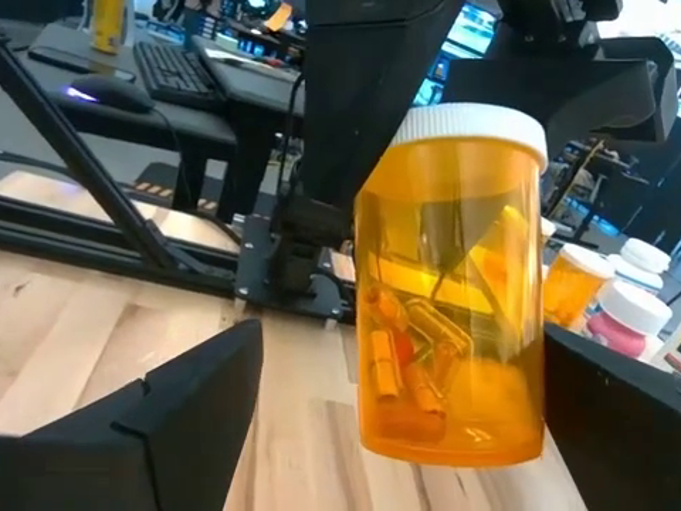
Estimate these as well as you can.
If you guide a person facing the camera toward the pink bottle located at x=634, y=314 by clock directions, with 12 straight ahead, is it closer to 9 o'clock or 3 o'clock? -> 9 o'clock
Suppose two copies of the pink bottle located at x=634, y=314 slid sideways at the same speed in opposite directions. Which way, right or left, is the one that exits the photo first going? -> right
